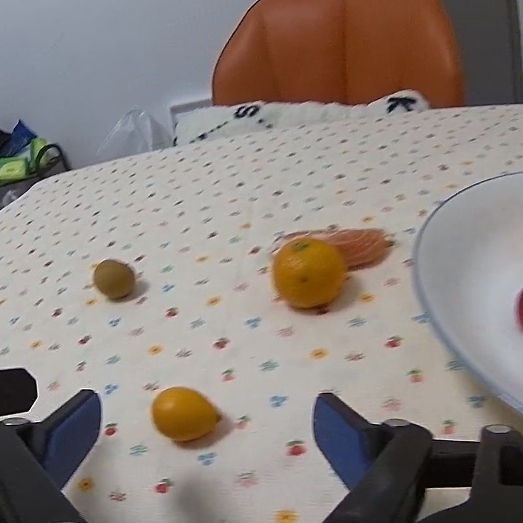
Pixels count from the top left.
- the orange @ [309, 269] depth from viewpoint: 23.6 cm
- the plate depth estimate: 22.0 cm
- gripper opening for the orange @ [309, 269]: 3.9 cm
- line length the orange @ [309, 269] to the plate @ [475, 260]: 9.1 cm
